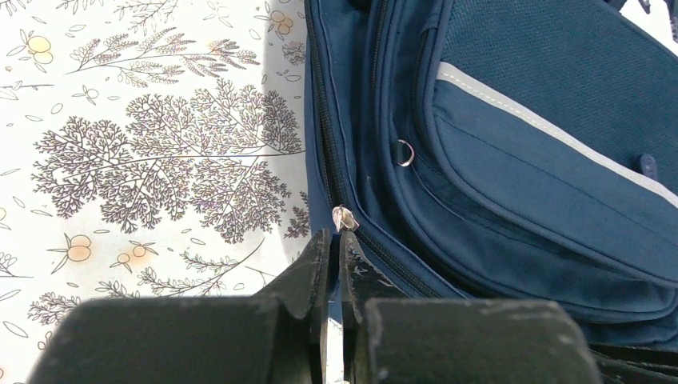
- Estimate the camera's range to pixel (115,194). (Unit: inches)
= 7.9
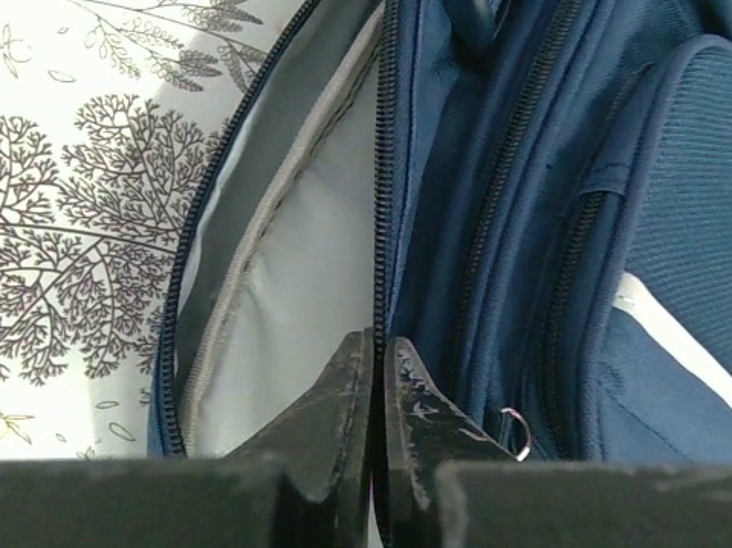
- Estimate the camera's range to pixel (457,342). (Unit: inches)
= 6.1
